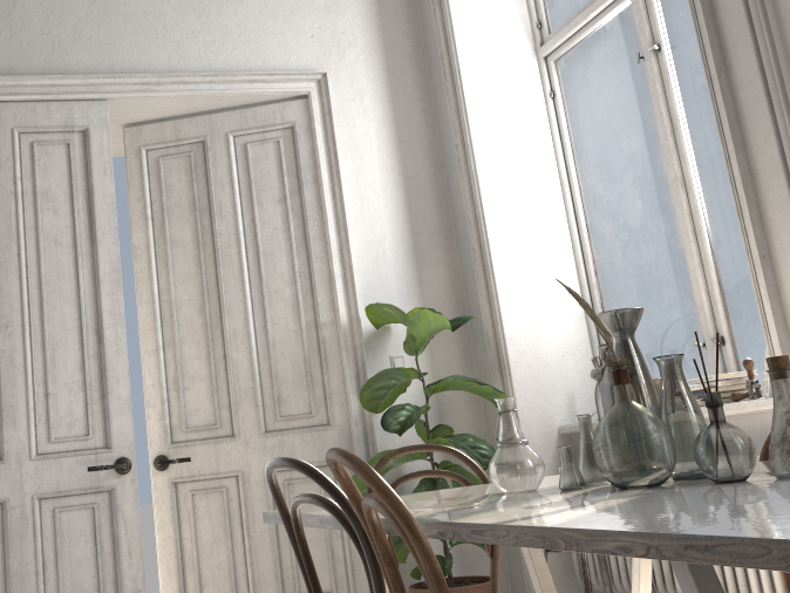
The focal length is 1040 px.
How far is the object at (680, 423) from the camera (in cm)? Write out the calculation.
Edge pixels: (670, 353), (696, 478)
Actual span: about 26.7 cm
Apparent span = sqrt((696 - 670)^2 + (478 - 353)^2) = 128 px
Depth = focal length * actual span / apparent span = 1040 * 26.7 / 128 = 216.9 cm
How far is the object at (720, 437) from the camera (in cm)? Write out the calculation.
Edge pixels: (716, 338), (754, 469)
Actual span: about 25.6 cm
Apparent span = sqrt((754 - 716)^2 + (469 - 338)^2) = 136 px
Depth = focal length * actual span / apparent span = 1040 * 25.6 / 136 = 195.8 cm
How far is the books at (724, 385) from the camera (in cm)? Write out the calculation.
Edge pixels: (689, 386), (748, 380)
Actual span: about 23.2 cm
Apparent span = sqrt((748 - 689)^2 + (386 - 380)^2) = 59 px
Depth = focal length * actual span / apparent span = 1040 * 23.2 / 59 = 408.9 cm
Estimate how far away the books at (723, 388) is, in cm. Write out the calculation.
Edge pixels: (690, 387), (746, 387)
Actual span: about 22.0 cm
Apparent span = 746 - 690 = 56 px
Depth = focal length * actual span / apparent span = 1040 * 22.0 / 56 = 408.6 cm
